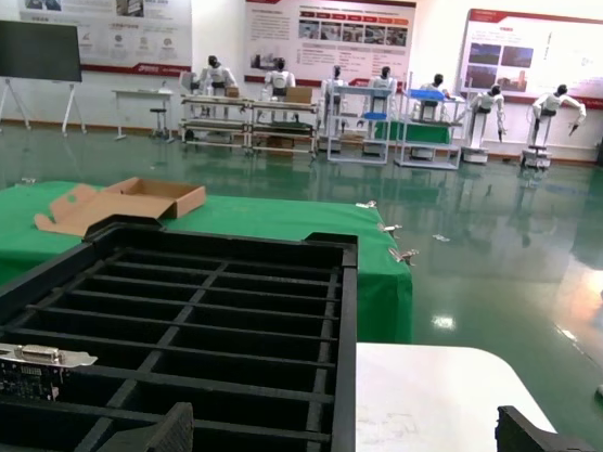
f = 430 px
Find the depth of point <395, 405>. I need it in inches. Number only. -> 17.7
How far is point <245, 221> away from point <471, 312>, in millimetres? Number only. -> 1667
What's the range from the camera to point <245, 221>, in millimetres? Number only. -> 1207
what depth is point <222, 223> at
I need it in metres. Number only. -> 1.171
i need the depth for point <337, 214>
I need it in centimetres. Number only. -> 134.5
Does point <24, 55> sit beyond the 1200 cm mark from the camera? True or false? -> False.
